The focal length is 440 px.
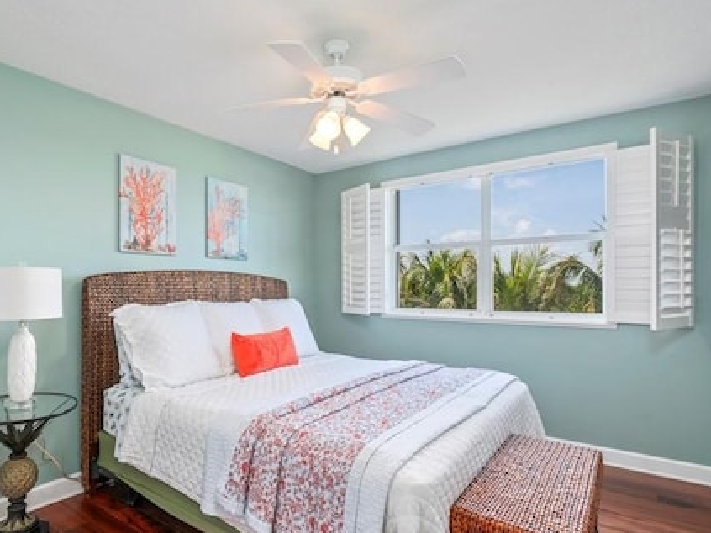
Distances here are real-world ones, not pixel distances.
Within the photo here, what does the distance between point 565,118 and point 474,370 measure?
1945mm

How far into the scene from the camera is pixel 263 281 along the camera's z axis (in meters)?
3.90

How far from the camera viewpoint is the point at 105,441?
2.37m

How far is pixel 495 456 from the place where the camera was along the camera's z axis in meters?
2.03

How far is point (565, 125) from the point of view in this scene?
358cm

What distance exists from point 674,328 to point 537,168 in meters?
1.45

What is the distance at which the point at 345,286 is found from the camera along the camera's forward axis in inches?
171

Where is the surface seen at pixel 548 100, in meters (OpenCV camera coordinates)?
(1.21, -1.06, 3.10)

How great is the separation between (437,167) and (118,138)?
2.62 metres

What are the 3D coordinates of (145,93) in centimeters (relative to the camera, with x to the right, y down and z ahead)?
(-133, -109, 264)

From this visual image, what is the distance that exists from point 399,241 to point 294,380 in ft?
7.13

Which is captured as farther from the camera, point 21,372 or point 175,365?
point 175,365

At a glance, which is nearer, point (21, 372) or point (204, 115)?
point (21, 372)

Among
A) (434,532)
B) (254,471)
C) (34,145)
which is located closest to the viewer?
(434,532)

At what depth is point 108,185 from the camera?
8.87 ft

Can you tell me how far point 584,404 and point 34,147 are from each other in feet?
13.3

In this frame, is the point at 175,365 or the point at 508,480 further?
the point at 175,365

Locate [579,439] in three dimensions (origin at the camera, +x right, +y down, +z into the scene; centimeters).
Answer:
(160, 128, 342)

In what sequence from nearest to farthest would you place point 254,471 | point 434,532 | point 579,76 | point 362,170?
point 434,532, point 254,471, point 579,76, point 362,170

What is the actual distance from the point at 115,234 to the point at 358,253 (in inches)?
87.6

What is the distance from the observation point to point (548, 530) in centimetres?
145

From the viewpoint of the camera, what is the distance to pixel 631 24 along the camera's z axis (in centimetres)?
227

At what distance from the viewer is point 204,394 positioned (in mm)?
2191
